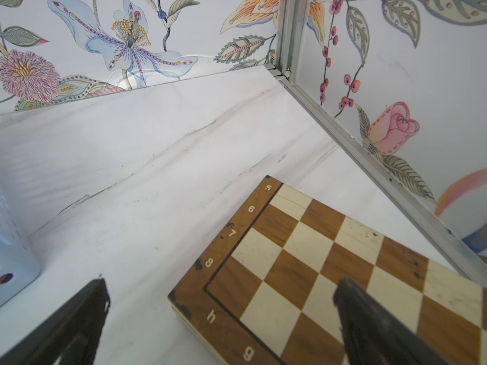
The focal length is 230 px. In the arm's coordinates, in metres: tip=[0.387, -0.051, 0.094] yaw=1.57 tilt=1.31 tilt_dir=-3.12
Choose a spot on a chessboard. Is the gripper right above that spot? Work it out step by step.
Chessboard: at (309, 251)
Going straight down, the gripper lands at: (226, 334)
Gap right in the image ~ 0.057 m
Gap up in the image ~ 0.044 m
Image right, in the arm's axes = (cos(yaw), sin(yaw)) = (cos(1.57), sin(1.57)) = (0.001, 1.000)
Image up, in the arm's axes = (-sin(yaw), cos(yaw)) = (-1.000, 0.001)
Move = gap right * image right + gap up * image up = 0.057 * (0.001, 1.000) + 0.044 * (-1.000, 0.001) = (-0.044, 0.057) m
Target = tip + move = (0.387, -0.051) + (-0.044, 0.057) = (0.343, 0.006) m
Distance to move = sqrt((-0.044)**2 + 0.057**2) = 0.072 m
Lined up (within 0.02 m)? 0.072 >= 0.02, so no
